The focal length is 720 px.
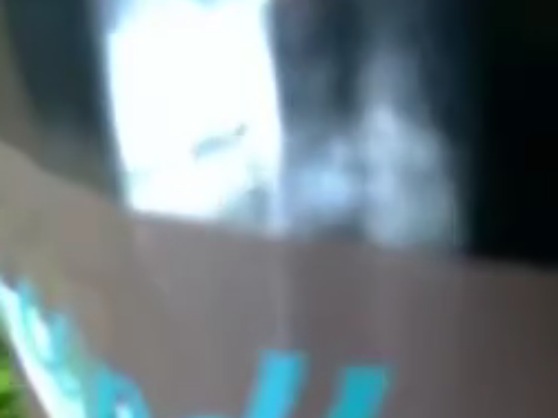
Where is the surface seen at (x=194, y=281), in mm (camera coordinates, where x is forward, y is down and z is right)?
(53, 5, -6)

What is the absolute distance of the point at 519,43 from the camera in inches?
1.66

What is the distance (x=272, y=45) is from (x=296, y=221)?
0.011 m

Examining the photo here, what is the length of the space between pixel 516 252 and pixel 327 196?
13 millimetres

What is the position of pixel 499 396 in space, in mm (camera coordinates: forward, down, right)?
(47, 13, 15)

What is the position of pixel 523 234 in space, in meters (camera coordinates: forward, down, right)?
(0.045, 0.002, 0.016)

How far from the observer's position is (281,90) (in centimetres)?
4.8

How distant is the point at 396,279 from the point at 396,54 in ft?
0.048

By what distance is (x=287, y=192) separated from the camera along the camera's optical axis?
1.94 inches

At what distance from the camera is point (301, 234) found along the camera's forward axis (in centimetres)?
4.9

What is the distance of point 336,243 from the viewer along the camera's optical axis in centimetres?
4.9

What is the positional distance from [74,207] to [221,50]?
0.056ft

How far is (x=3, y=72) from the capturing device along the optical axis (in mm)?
59

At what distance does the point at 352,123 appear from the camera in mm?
47

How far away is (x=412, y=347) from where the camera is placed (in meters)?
0.048

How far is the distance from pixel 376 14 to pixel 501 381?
0.025 m

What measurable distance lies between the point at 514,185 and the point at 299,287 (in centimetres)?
1.6

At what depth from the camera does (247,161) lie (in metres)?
0.050
